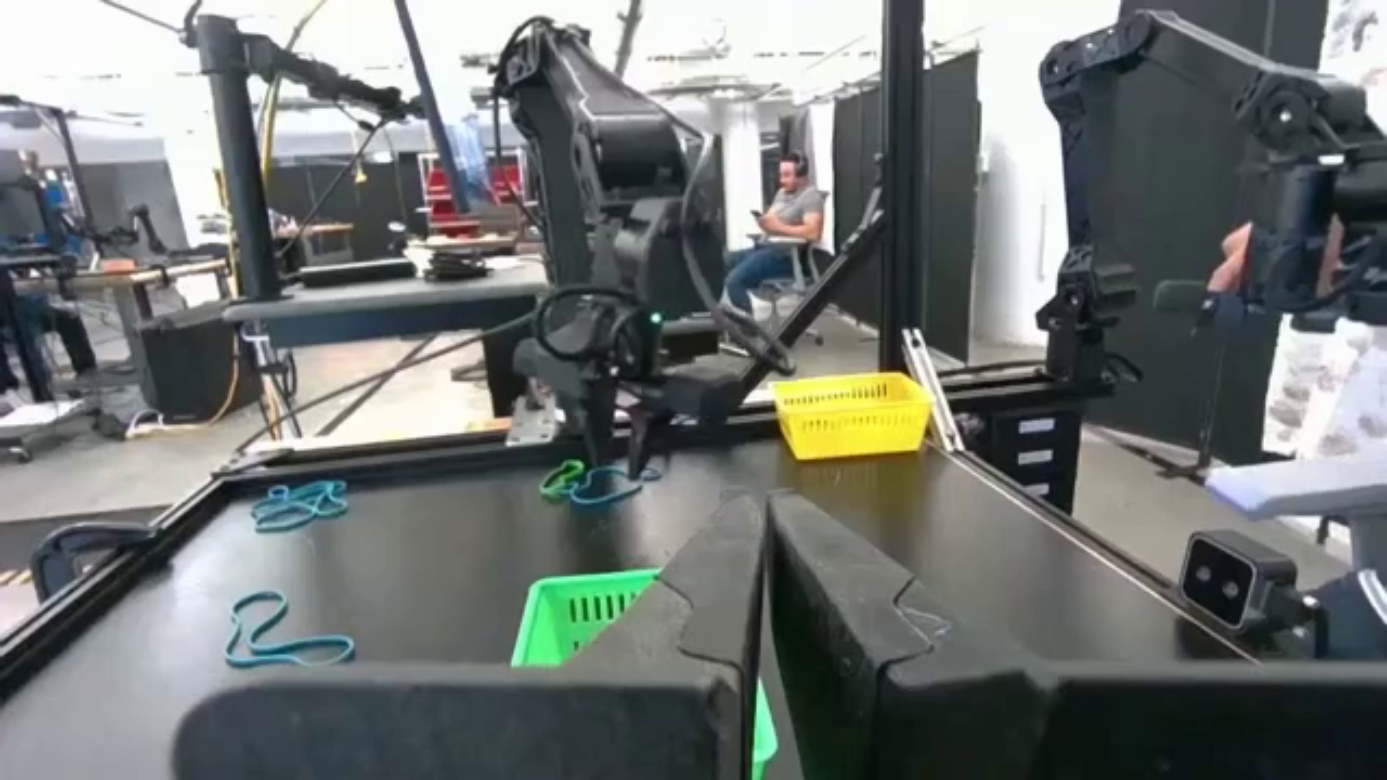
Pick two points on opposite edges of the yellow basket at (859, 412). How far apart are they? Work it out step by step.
Real span ≈ 15.3 cm
Edge pixels: (779, 421), (930, 409)
Apparent span = sqrt((930 - 779)^2 + (421 - 409)^2) = 151 px
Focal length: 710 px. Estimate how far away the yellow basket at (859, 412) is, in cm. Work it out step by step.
Distance = focal length * real span / apparent span = 710 * 15.3 / 151 = 71.9 cm
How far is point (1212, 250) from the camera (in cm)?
221.1
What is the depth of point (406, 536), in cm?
60.1
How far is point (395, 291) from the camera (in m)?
1.114
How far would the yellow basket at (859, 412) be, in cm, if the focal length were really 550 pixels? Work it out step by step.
Distance = focal length * real span / apparent span = 550 * 15.3 / 151 = 55.7 cm
